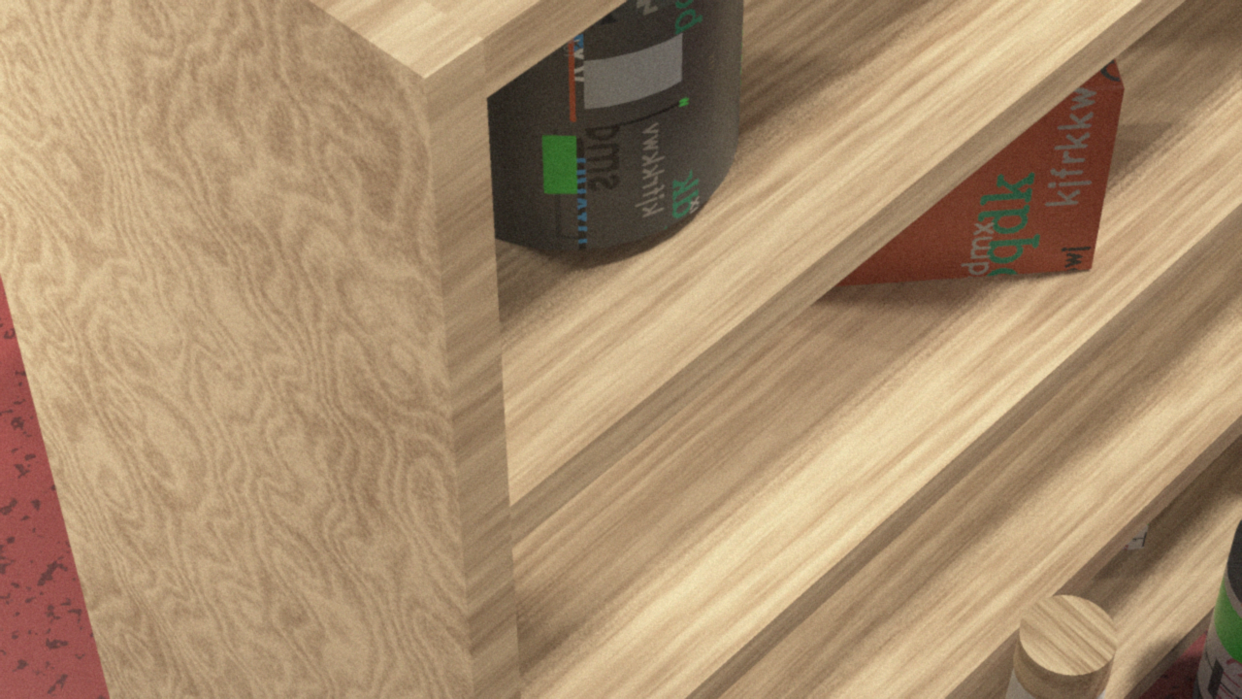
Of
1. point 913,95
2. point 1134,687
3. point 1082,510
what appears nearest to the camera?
point 913,95

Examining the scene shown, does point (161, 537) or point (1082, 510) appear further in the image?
point (1082, 510)

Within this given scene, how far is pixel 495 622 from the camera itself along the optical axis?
0.620 m

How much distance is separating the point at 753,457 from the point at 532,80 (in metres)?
0.214

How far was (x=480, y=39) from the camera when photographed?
49.2 centimetres

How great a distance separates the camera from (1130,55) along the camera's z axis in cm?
90.1

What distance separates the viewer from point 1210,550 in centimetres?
110.9

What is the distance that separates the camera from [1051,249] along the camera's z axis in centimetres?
82.6

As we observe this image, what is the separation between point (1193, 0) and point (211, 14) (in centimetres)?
48.1

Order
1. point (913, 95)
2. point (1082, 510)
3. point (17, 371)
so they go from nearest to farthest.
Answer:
point (913, 95) < point (1082, 510) < point (17, 371)

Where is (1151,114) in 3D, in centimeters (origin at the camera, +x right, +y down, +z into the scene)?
(17.5, -7.8, 88.2)

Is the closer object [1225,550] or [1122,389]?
[1122,389]

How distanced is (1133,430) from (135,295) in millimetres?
450

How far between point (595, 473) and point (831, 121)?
121mm

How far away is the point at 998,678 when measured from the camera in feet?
3.502

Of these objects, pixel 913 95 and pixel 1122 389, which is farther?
pixel 1122 389

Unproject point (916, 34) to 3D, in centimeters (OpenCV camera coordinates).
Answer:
(7.8, -8.3, 70.1)

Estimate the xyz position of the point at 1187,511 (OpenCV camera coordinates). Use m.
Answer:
(0.238, 0.068, 1.124)

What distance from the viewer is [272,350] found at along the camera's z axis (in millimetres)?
603

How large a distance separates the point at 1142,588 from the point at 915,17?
0.454 m

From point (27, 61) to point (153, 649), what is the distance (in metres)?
0.234

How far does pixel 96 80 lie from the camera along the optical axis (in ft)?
1.931

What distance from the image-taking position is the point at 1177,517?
1121 mm
